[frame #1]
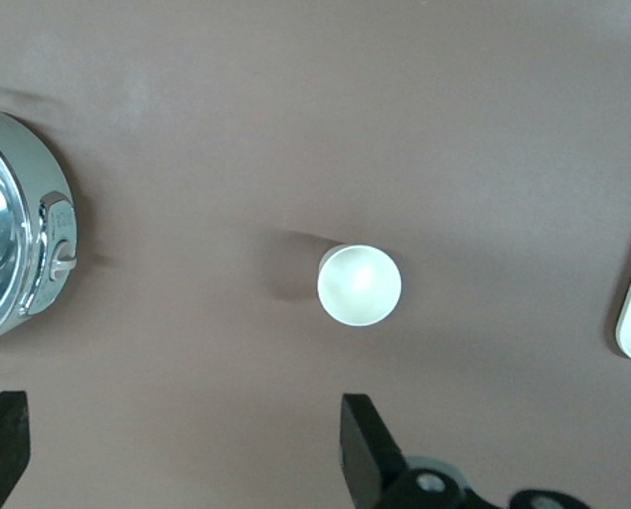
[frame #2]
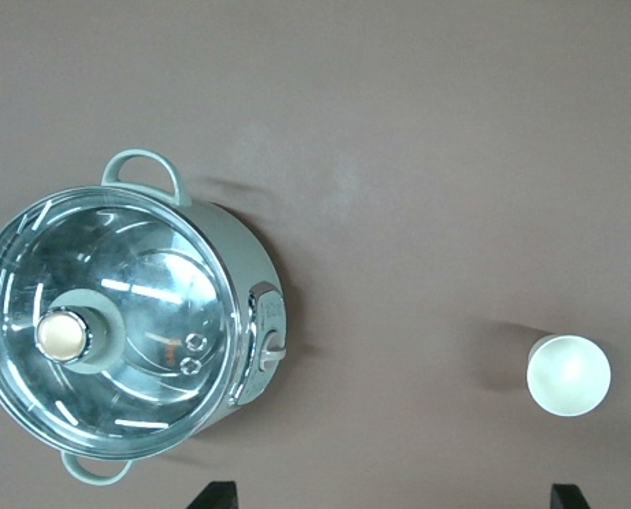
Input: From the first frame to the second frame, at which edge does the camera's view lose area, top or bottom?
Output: Bottom
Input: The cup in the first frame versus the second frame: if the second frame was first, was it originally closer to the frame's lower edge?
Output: Yes
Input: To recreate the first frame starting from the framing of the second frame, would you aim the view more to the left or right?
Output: Right
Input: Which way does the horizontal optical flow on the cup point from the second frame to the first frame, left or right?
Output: Left
